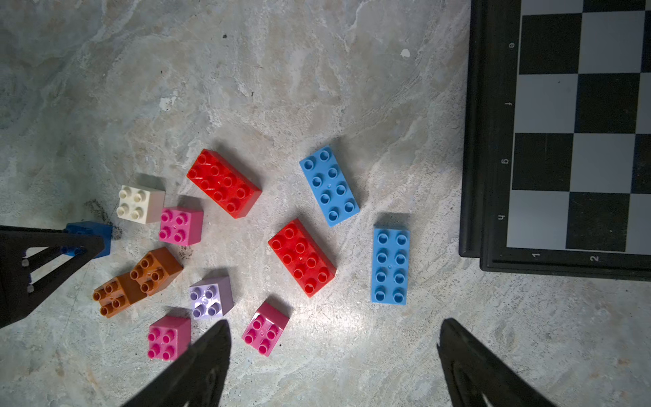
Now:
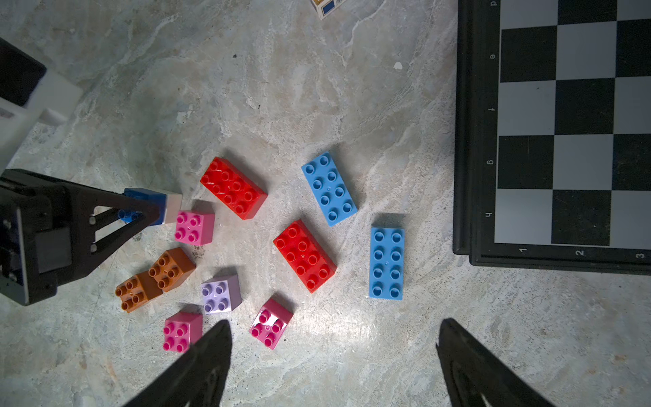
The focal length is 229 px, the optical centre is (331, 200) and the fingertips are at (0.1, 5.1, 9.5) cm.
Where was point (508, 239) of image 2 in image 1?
[520, 243]
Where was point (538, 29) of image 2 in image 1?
[562, 16]
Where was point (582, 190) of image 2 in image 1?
[600, 192]
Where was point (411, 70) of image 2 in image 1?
[420, 58]
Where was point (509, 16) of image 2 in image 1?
[531, 1]
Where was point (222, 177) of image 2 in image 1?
[211, 172]
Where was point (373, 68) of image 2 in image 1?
[378, 54]
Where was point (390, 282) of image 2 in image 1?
[394, 286]
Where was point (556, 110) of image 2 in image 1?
[577, 107]
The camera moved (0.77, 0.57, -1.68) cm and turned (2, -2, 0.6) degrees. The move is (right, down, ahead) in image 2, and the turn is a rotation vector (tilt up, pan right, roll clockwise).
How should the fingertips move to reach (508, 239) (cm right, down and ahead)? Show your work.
In image 1: (520, 243)
Lens distortion: small
With the camera's turn undone = (520, 243) rotated by (-2, 2, -0.6) degrees = (536, 251)
Disparity in x = 536 − 508 = 28 px
Pixels from centre = 536 − 331 = 205 px
Depth = (focal length × move right − pixels from centre × move ahead) / disparity = (229 × 0.77 − 205 × (-1.68)) / 28 = (176.33 − (-344.4)) / 28 = 520.73 / 28 = 18.6 cm
Right of the camera ≈ 14.4 cm
Down from the camera ≈ 2.9 cm
Offset = (right, down, depth) − fingertips = (14.4, 2.9, 18.6) − (0.1, 5.1, 9.5) = (14.3, -2.2, 9.1) cm
Between the fingers? no
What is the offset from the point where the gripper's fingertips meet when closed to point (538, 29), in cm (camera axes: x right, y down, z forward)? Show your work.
In image 1: (562, 16)
Lens distortion: small
With the camera's turn undone = (562, 16) rotated by (-2, 2, -0.6) degrees = (570, 20)
Disparity in x = 570 − 538 = 32 px
Pixels from centre = 570 − 331 = 239 px
Depth = (focal length × move right − pixels from centre × move ahead) / disparity = (229 × 0.77 − 239 × (-1.68)) / 32 = (176.33 − (-401.52)) / 32 = 577.85 / 32 = 18.1 cm
Right of the camera ≈ 16.5 cm
Down from the camera ≈ -12.7 cm
Offset = (right, down, depth) − fingertips = (16.5, -12.7, 18.1) − (0.1, 5.1, 9.5) = (16.4, -17.8, 8.6) cm
Between the fingers? no
